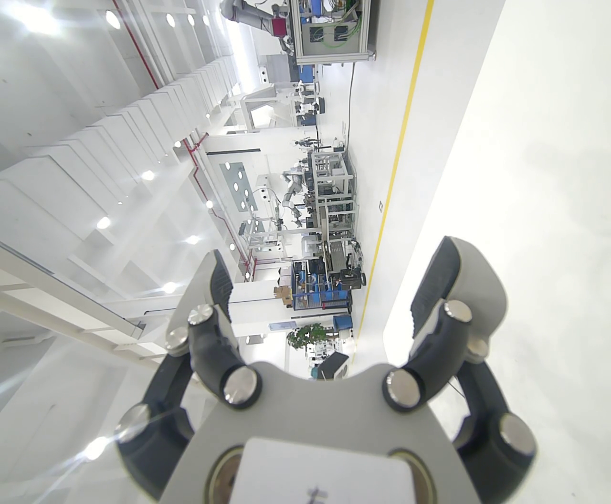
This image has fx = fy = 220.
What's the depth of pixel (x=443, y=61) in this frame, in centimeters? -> I'd estimate 136 cm.
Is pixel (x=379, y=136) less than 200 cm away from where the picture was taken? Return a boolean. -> False
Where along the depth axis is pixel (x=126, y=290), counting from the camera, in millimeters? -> It's about 4051 mm away.
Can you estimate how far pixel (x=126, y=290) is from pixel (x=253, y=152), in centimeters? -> It comes to 441 cm.
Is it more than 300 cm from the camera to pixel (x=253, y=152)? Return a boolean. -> True
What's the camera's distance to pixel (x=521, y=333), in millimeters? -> Roughly 244 mm from the viewpoint.
